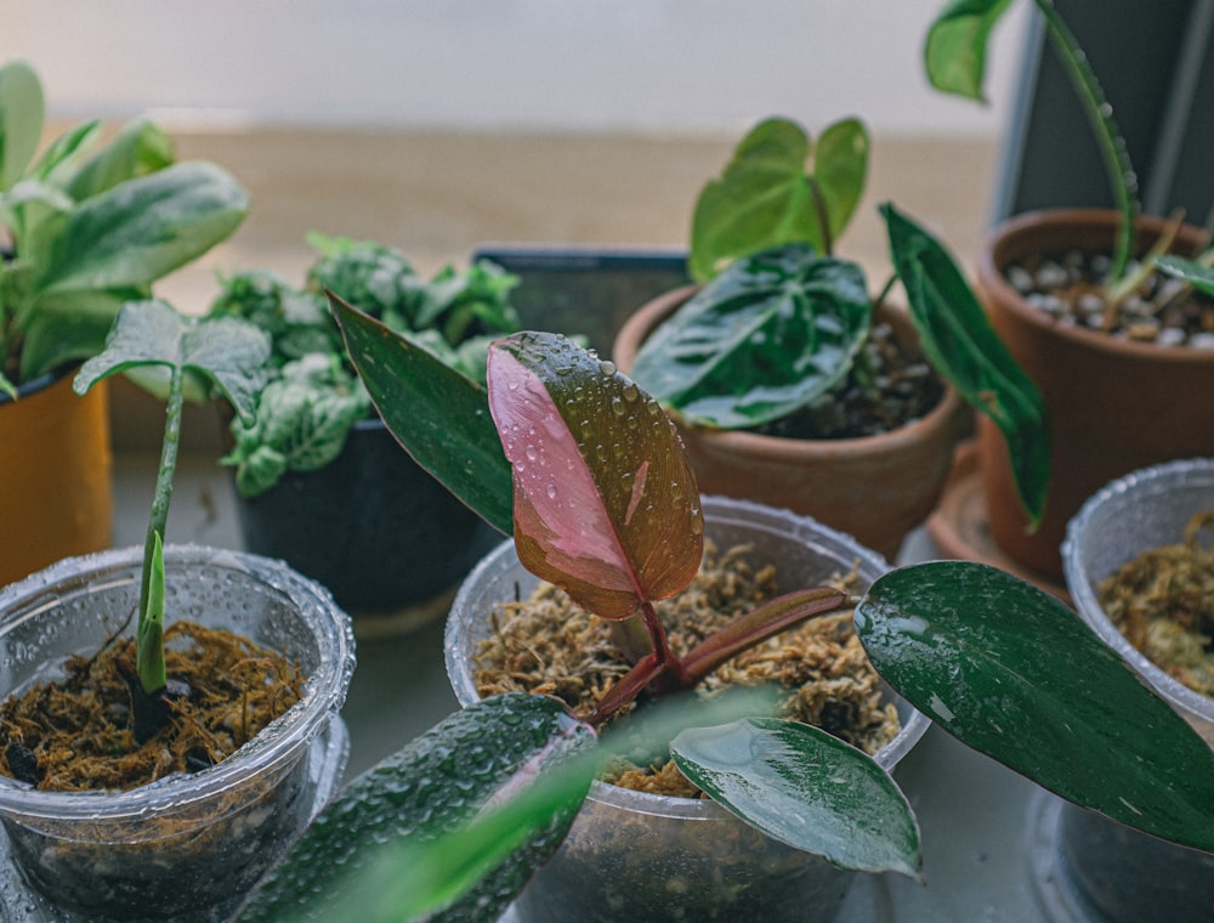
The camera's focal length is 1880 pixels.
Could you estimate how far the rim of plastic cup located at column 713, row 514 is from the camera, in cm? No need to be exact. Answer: Somewhere near 52 centimeters.
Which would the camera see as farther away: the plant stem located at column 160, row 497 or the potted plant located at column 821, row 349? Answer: The potted plant sits farther back.
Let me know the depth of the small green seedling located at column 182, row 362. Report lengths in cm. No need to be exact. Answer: That's 43 centimeters.
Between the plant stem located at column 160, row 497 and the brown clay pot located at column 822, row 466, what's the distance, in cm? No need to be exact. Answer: The distance is about 19 centimeters.
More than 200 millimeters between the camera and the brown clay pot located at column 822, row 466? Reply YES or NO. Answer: YES
